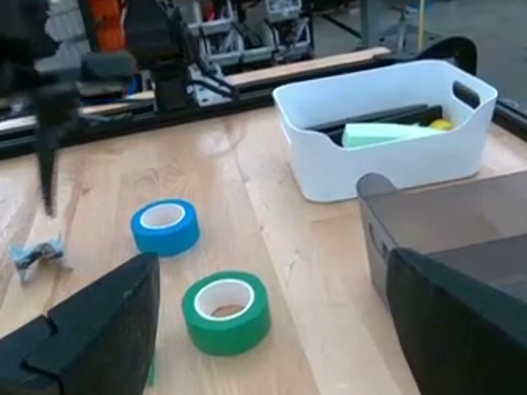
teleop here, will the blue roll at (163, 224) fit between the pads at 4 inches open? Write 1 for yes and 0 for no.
1
